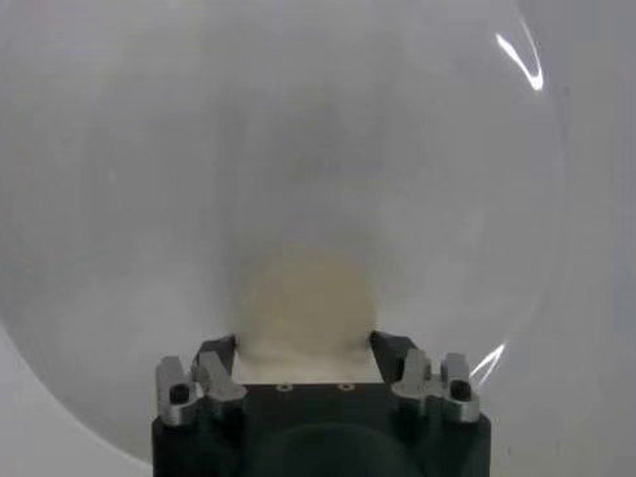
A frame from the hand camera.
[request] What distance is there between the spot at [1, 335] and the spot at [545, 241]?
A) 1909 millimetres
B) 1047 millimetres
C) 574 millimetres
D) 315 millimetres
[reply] D) 315 millimetres
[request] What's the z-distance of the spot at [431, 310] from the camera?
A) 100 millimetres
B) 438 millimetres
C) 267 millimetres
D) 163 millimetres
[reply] C) 267 millimetres
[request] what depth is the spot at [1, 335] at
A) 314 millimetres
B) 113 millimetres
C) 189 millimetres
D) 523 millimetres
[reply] C) 189 millimetres
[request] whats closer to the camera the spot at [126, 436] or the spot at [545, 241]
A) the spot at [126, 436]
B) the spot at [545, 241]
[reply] A) the spot at [126, 436]
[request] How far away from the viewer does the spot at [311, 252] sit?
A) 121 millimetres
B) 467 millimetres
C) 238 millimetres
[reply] C) 238 millimetres
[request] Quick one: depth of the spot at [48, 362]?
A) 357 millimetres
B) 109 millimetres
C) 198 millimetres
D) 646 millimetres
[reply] C) 198 millimetres
